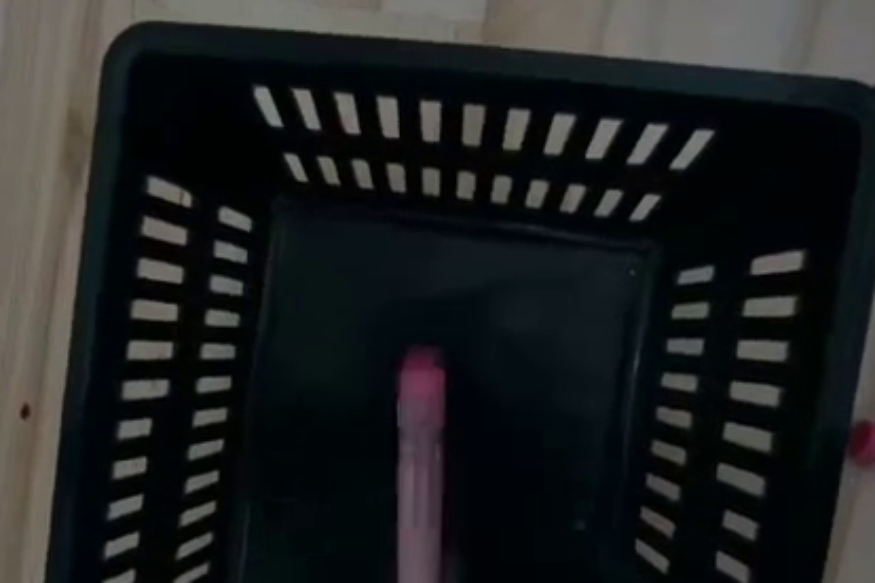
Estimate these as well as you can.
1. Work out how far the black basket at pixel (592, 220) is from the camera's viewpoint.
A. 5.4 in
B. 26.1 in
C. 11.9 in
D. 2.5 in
A
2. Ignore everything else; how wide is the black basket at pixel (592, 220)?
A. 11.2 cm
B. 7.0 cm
A
